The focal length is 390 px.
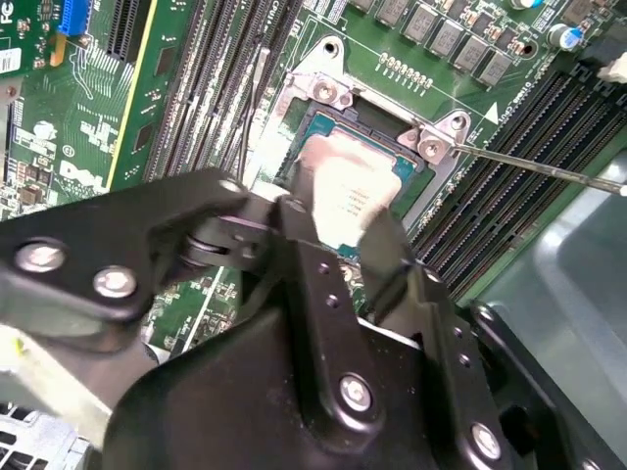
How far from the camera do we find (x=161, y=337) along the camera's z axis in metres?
0.226

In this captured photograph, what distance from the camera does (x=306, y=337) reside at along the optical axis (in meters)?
0.071

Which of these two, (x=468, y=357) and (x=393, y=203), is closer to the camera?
(x=468, y=357)

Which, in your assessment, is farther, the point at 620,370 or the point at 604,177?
the point at 604,177

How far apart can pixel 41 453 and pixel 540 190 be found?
0.292 m

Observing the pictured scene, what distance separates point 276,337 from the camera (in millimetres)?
75

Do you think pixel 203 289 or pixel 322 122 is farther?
pixel 203 289

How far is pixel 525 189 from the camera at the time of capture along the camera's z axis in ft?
0.525

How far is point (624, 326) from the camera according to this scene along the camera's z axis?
0.414 ft

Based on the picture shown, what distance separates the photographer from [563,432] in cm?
8.1

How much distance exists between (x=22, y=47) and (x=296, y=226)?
0.343 ft

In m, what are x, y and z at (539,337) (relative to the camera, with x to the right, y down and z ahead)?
(0.090, 0.042, 0.153)

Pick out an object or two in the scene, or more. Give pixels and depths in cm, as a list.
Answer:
- cpu (343, 180): 15.7 cm

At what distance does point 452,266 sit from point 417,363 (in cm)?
10.7

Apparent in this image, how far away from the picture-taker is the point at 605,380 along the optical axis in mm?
123

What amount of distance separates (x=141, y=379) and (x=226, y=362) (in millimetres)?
13

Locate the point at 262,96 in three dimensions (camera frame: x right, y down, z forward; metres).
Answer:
(-0.019, -0.052, 0.149)

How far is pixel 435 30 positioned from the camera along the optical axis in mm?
130
